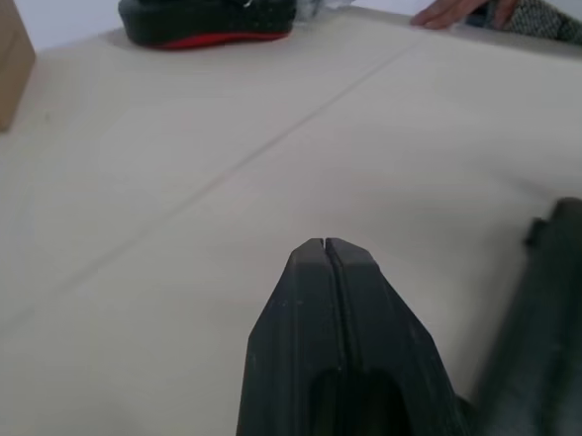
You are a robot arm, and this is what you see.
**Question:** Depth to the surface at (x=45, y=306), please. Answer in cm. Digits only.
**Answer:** 20.6

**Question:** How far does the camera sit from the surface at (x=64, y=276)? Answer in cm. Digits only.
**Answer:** 22.2

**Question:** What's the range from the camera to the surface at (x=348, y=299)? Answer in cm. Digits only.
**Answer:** 6.7

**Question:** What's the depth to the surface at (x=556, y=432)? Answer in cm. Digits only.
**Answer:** 14.1

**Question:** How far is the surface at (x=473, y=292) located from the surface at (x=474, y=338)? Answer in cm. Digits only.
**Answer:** 3.0

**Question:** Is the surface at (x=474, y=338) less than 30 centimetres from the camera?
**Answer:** Yep

